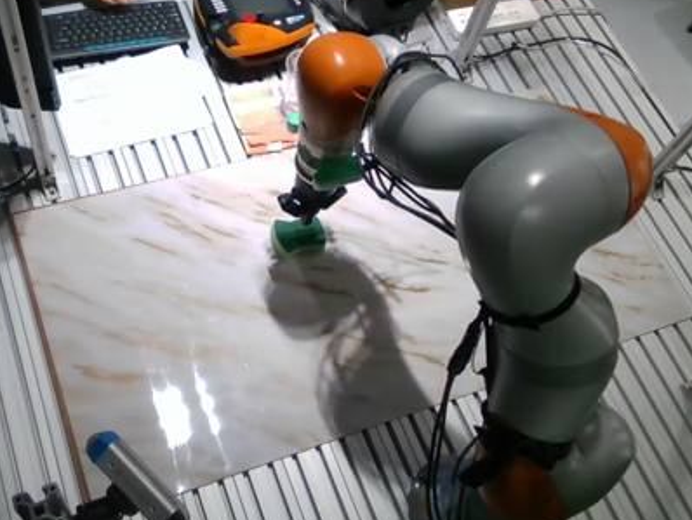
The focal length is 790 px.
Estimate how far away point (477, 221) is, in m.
0.79
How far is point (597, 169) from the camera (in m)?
0.77
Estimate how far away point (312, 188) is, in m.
1.30
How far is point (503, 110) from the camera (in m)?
0.88
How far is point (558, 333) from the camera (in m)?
0.85
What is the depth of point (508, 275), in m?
0.80
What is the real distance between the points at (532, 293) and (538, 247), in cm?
5.6
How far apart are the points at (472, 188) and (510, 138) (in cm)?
11.5
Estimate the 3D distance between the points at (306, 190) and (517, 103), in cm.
47.6
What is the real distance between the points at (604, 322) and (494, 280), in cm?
14.9
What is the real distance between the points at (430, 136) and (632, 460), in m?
0.49
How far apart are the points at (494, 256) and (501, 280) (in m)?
0.03
